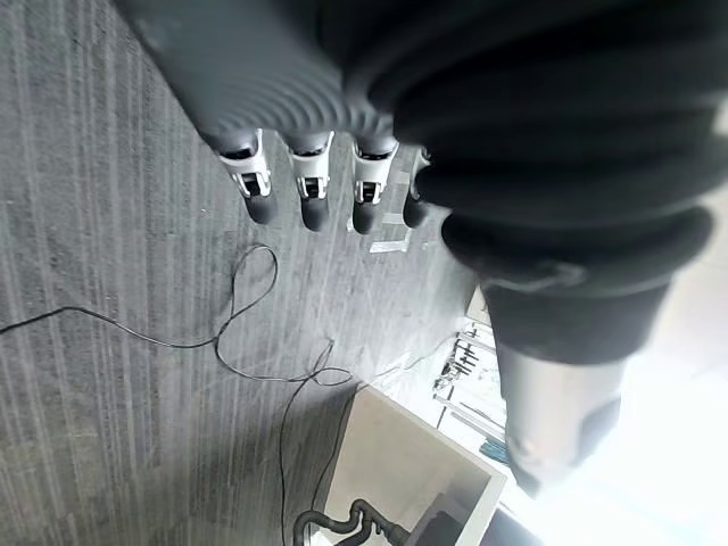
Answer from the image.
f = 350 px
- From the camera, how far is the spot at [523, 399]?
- Approx. 0.098 m.
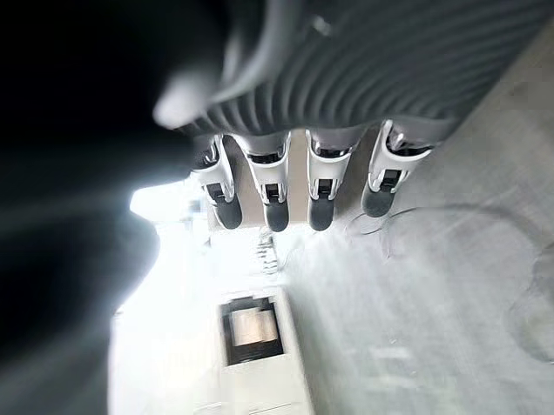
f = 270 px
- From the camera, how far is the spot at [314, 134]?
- Approx. 0.096 m.
